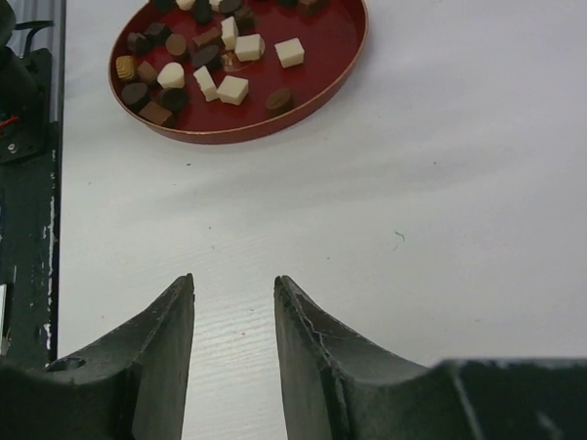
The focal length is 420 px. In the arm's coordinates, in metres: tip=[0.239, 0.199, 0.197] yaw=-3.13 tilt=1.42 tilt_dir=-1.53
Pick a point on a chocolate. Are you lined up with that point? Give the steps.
Chocolate: at (177, 44)
Where the gripper would land if lowered straight down: (282, 387)
Error right in the image ~ -0.103 m
Error up in the image ~ 0.389 m
Image right, in the arm's axes = (cos(yaw), sin(yaw)) = (cos(-3.13), sin(-3.13)) = (-1.000, -0.012)
Image up, in the arm's axes = (-sin(yaw), cos(yaw)) = (0.012, -1.000)
Move = error right * image right + error up * image up = -0.103 * (-1.000, -0.012) + 0.389 * (0.012, -1.000) = (0.108, -0.388) m
New position = tip + move = (0.239, 0.199) + (0.108, -0.388) = (0.347, -0.189) m
Length of the move = sqrt(0.108**2 + (-0.388)**2) = 0.403 m
Lined up (within 0.02 m)? 0.403 >= 0.02, so no
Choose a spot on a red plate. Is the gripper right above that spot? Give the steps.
Red plate: at (332, 31)
Where the gripper would land if lowered straight down: (282, 387)
Error right in the image ~ 0.078 m
Error up in the image ~ 0.385 m
Image right, in the arm's axes = (cos(yaw), sin(yaw)) = (cos(-3.13), sin(-3.13)) = (-1.000, -0.012)
Image up, in the arm's axes = (-sin(yaw), cos(yaw)) = (0.012, -1.000)
Move = error right * image right + error up * image up = 0.078 * (-1.000, -0.012) + 0.385 * (0.012, -1.000) = (-0.073, -0.386) m
New position = tip + move = (0.239, 0.199) + (-0.073, -0.386) = (0.166, -0.187) m
Length of the move = sqrt((-0.073)**2 + (-0.386)**2) = 0.393 m
Lined up (within 0.02 m)? 0.393 >= 0.02, so no
